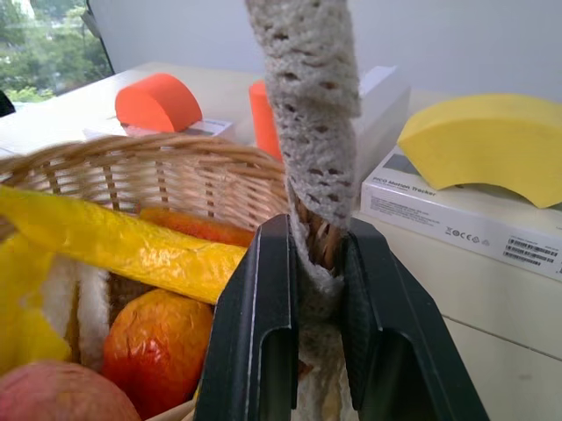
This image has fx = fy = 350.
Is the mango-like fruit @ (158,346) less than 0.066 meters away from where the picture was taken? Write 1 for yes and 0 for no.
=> 0
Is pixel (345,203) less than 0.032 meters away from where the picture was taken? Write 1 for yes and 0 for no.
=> 0
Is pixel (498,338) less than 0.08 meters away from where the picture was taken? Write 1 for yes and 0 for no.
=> 0
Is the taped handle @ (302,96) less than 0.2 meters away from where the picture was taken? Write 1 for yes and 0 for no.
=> 1
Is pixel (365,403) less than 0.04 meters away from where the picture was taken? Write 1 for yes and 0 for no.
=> 0
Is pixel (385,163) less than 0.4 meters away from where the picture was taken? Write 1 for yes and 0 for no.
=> 1
